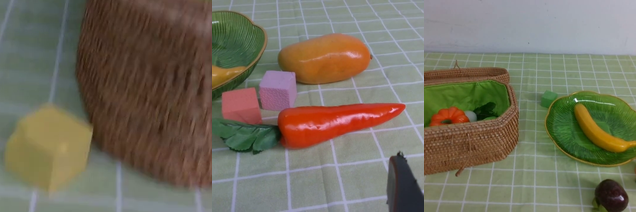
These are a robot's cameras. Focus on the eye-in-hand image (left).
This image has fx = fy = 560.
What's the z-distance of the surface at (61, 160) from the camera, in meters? Its depth is about 0.306 meters.
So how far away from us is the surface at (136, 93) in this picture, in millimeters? Around 312 millimeters.
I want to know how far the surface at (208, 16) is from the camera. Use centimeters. 27.3 centimeters, roughly.
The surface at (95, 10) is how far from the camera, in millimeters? I'd estimate 341 millimeters.
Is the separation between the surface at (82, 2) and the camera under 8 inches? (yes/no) No.
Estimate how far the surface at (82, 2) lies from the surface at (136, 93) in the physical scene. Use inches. Close to 8.4 inches.
